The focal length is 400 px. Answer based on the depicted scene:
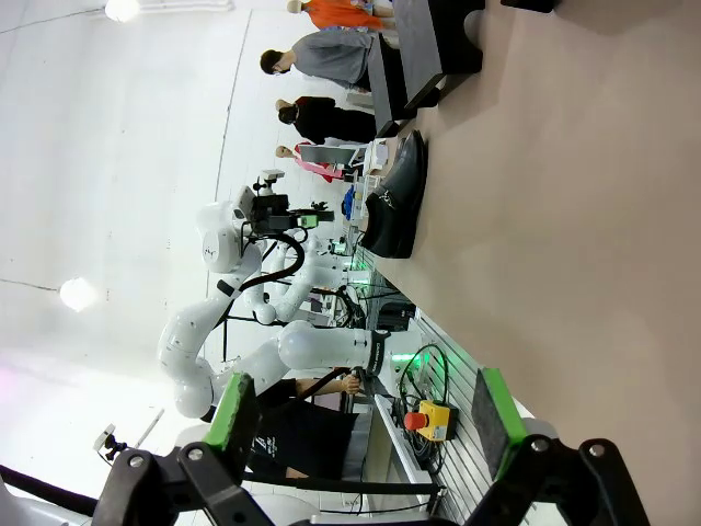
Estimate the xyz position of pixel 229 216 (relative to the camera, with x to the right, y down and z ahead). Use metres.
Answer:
(-0.279, -0.125, 0.873)

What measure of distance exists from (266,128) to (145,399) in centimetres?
348.0

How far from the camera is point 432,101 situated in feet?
2.363

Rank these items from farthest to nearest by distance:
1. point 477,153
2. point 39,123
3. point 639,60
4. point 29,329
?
point 29,329
point 39,123
point 477,153
point 639,60

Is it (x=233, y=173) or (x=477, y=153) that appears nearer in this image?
(x=477, y=153)

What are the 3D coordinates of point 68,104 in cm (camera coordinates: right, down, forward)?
(-359.7, -211.4, 381.2)

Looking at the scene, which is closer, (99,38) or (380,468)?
(380,468)

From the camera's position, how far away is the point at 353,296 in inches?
100.12

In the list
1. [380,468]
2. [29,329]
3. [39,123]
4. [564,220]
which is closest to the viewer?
[564,220]

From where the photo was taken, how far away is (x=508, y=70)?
16.60 inches

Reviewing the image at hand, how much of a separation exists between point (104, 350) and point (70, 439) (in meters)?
1.833

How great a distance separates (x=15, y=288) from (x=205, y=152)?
10.656ft

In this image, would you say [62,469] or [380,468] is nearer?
[380,468]

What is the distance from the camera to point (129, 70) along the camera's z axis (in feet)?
13.015

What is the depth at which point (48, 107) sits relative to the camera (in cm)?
372.7

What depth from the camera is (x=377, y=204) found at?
810mm

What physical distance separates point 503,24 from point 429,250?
15.76 inches

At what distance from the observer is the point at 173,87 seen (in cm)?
418.8

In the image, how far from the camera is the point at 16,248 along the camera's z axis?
152.93 inches

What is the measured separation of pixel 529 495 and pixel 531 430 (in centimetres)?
3.0

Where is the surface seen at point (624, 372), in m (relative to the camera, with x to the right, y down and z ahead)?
(0.177, 0.066, 0.209)

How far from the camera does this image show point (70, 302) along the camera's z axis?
426.1 centimetres

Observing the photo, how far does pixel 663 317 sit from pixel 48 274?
569.4 cm
